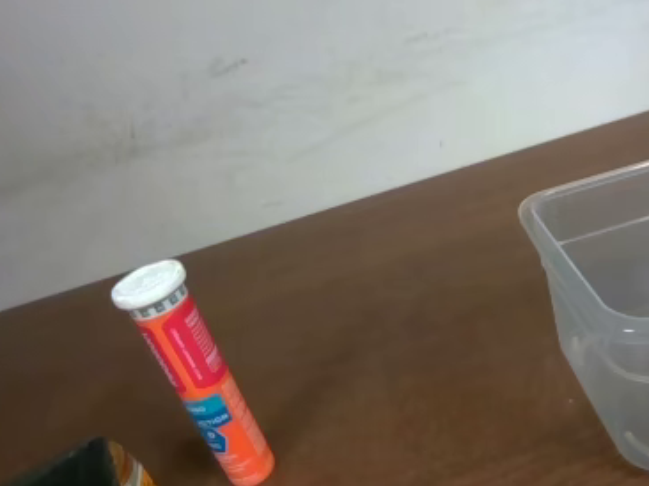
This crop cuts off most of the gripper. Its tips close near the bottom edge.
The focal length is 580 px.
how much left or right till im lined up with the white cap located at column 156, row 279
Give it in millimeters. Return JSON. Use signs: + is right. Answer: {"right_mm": -112}
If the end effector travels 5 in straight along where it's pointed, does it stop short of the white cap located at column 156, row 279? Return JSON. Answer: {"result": true}
